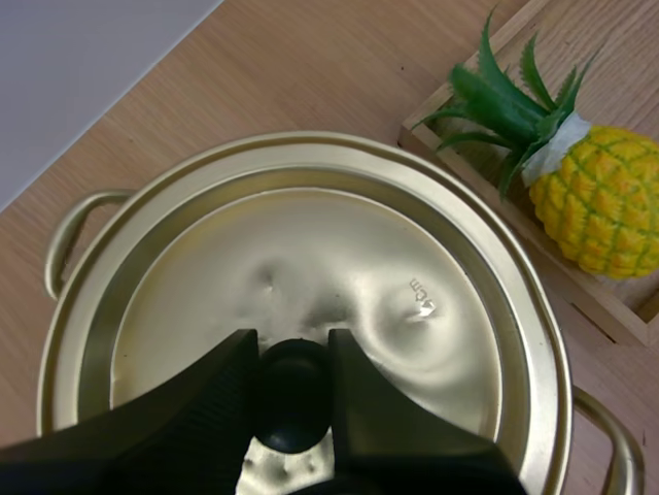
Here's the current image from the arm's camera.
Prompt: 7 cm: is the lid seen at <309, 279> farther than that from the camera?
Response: yes

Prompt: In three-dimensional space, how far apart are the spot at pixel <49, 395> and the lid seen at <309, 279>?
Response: 9.5 cm

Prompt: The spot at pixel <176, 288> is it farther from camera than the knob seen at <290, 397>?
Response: yes

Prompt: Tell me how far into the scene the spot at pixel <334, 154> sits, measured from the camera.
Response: 14.1 cm

